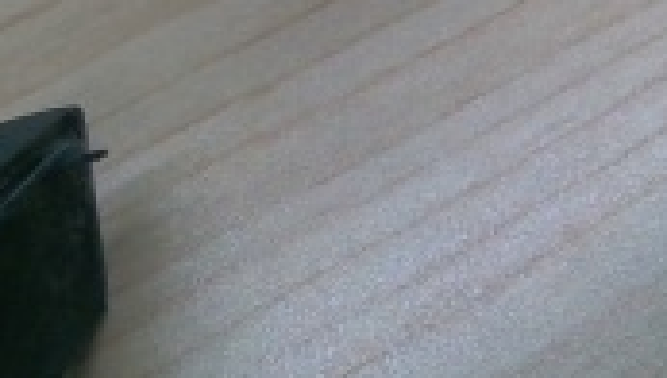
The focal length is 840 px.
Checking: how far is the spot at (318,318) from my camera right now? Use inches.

3.8

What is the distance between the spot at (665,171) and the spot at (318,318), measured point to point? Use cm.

4.4

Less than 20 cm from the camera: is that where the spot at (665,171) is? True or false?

true

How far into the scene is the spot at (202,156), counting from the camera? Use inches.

4.1

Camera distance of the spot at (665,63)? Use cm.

10.2

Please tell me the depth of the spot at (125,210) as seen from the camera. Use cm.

10.3

